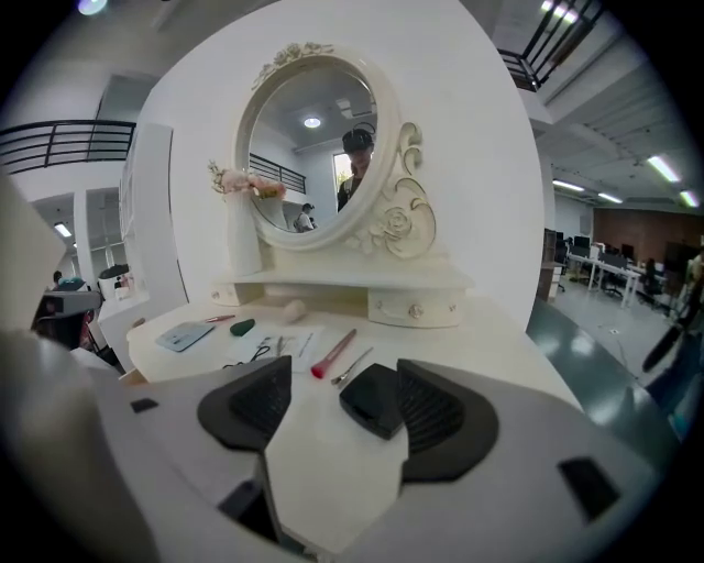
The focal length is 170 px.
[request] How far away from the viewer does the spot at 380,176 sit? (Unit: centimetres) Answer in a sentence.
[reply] In camera coordinates, the spot at 380,176 has a depth of 32.3 cm.
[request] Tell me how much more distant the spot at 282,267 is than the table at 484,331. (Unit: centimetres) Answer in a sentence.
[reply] The distance from the camera to the spot at 282,267 exceeds that to the table at 484,331 by 25.2 cm.
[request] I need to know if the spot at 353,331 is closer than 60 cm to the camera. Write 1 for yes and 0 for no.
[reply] 1
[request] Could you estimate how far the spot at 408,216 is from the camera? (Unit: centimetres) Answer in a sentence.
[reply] The distance from the camera to the spot at 408,216 is 33.1 cm.
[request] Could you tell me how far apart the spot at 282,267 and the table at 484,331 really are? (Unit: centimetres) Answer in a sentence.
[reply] The segment joining the spot at 282,267 and the table at 484,331 has a length of 52.0 cm.
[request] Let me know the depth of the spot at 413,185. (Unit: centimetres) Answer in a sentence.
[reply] The spot at 413,185 lies at roughly 31.3 cm from the camera.
